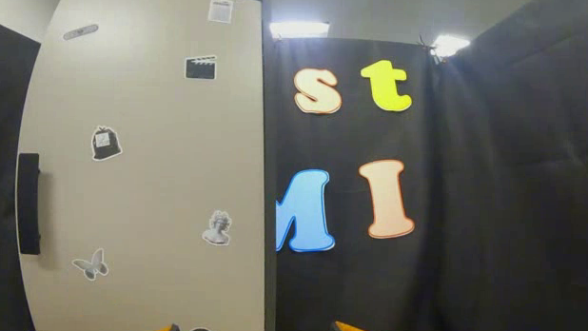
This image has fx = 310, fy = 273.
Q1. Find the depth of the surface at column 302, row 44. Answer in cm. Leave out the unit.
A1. 114.0

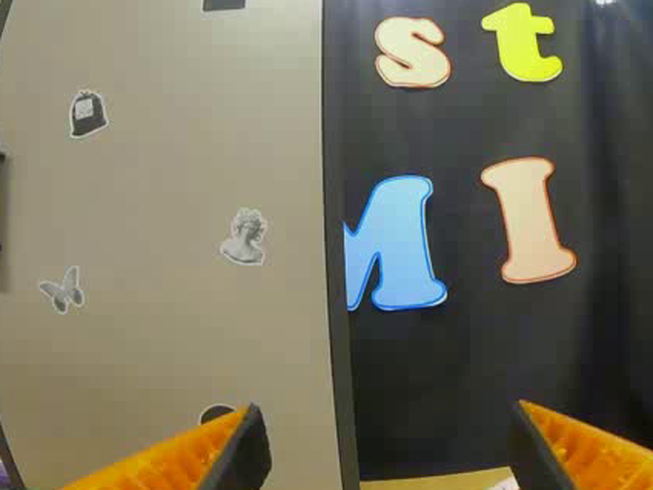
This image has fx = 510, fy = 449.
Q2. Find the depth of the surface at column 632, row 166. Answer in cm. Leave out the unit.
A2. 78.6

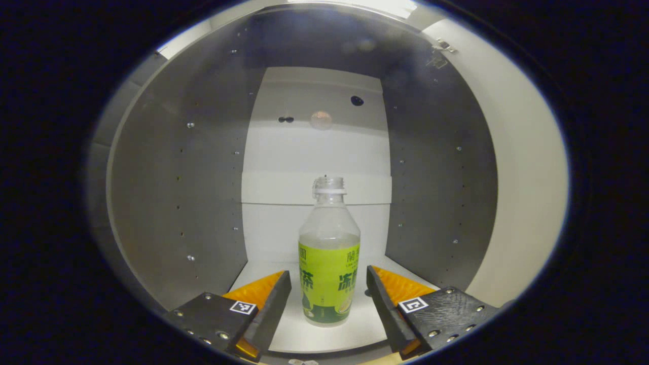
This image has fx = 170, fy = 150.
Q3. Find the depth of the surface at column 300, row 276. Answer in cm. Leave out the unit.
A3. 14.4

